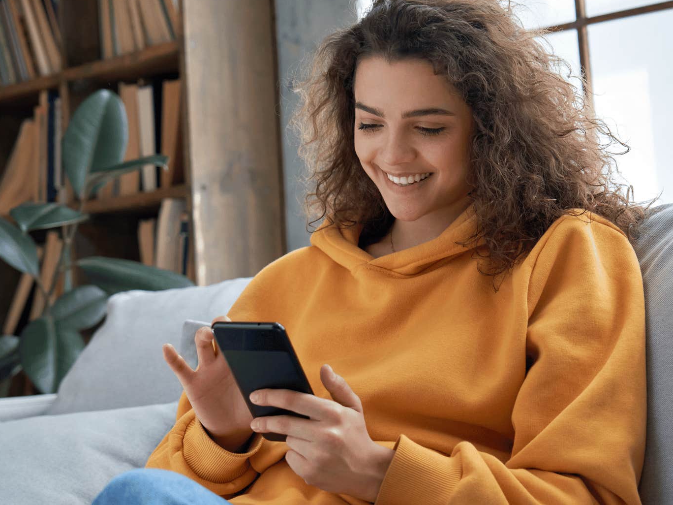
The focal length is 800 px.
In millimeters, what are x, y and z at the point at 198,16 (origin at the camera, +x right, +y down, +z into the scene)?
(-394, -671, 2262)

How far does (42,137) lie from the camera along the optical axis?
2.68m

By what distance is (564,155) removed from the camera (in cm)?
111

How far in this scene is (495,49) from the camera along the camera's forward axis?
107cm

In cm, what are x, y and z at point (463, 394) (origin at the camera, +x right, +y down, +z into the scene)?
(15, 17, 94)

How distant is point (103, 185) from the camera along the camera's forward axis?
8.14 feet

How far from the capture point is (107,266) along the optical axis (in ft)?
7.33

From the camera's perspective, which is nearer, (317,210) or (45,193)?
(317,210)

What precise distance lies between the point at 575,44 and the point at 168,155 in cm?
118

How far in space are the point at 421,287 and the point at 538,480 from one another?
33 centimetres

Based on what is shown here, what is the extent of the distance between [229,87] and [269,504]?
5.24 ft

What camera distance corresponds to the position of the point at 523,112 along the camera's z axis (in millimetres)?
1079

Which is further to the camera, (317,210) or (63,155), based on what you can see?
(63,155)

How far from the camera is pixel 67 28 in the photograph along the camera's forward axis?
259 centimetres

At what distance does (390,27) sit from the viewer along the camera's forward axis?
108cm

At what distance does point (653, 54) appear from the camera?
6.44ft

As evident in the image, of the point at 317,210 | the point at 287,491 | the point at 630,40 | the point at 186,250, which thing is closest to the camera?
the point at 287,491

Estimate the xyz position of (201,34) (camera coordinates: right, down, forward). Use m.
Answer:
(-0.38, -0.62, 2.27)

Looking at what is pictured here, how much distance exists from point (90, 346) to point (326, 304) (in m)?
0.69

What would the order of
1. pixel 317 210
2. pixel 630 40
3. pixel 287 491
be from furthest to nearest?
pixel 630 40, pixel 317 210, pixel 287 491

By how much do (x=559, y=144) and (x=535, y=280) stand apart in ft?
0.80

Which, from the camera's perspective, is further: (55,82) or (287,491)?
(55,82)

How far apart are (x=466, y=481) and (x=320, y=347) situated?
0.35 m
